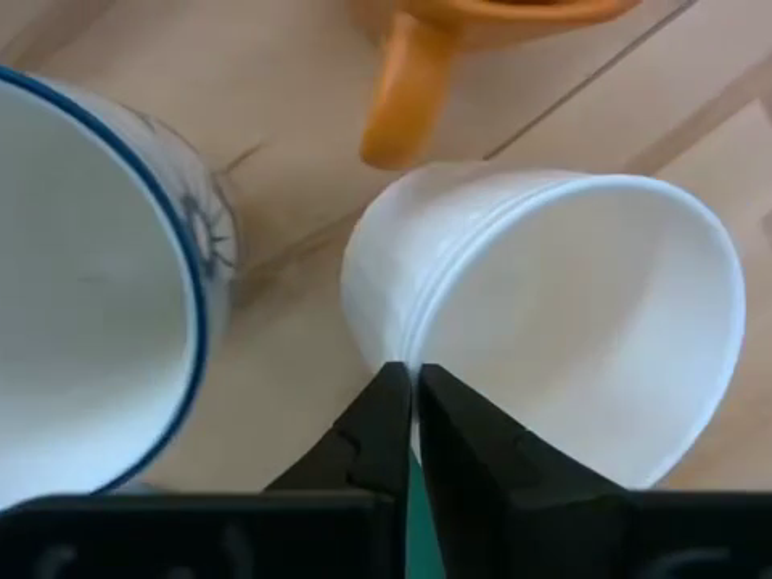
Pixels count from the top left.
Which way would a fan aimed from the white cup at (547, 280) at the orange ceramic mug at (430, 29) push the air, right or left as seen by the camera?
left
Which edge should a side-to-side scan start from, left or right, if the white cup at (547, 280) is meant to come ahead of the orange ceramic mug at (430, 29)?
right
